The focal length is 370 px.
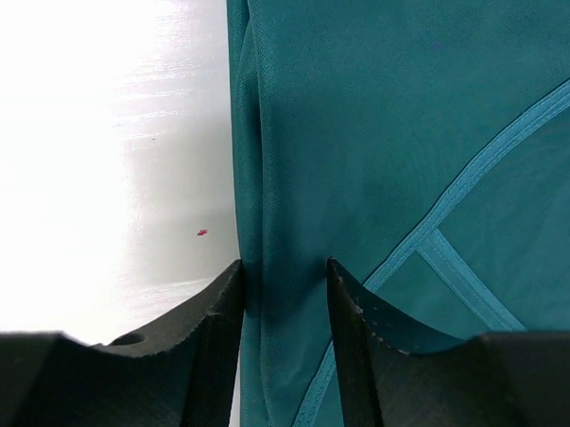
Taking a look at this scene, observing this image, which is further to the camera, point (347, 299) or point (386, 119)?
point (386, 119)

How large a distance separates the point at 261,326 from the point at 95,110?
101mm

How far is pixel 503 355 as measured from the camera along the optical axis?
0.035 metres

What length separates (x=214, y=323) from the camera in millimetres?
92

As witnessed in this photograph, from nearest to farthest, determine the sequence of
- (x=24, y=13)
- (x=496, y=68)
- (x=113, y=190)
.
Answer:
(x=24, y=13) → (x=113, y=190) → (x=496, y=68)

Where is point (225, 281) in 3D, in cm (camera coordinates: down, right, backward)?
(2.2, -1.9, -12.1)

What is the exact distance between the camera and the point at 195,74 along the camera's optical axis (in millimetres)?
120

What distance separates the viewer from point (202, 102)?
0.124 metres

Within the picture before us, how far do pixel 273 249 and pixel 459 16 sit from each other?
111 millimetres

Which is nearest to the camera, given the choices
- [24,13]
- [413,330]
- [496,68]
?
[413,330]

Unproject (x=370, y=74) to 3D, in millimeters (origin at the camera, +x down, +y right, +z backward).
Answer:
(-50, 31, -134)

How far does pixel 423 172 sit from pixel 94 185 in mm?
127

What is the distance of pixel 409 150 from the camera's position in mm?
151

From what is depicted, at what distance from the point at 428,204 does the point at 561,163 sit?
0.077 metres

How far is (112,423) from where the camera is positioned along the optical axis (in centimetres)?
4.9

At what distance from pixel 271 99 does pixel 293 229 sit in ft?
0.158

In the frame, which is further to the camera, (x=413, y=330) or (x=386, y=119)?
(x=386, y=119)

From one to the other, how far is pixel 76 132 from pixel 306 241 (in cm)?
8.8

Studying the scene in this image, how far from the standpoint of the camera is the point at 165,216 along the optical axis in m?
0.133

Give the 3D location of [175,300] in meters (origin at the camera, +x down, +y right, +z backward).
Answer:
(0.035, -0.043, -0.146)

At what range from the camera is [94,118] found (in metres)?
0.116

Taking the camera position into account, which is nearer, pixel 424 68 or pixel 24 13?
pixel 24 13

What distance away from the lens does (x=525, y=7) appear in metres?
0.143
